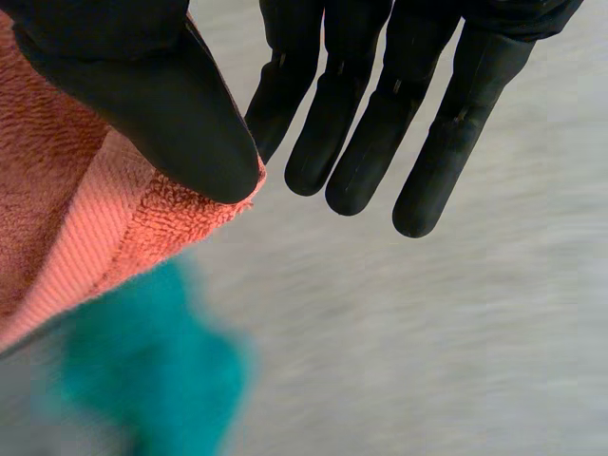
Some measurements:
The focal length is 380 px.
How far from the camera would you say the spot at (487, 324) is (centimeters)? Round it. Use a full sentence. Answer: The distance from the camera to the spot at (487, 324) is 66 centimeters.
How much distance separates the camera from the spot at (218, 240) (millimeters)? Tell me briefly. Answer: The spot at (218, 240) sits 633 millimeters from the camera.
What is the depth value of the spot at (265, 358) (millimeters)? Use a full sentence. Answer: Along the camera's viewing axis, the spot at (265, 358) is 707 millimeters out.
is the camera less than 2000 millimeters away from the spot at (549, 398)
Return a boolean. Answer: true
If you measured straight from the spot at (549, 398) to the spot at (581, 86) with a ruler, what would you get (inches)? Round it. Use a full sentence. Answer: The actual distance between the spot at (549, 398) and the spot at (581, 86) is close to 22 inches.
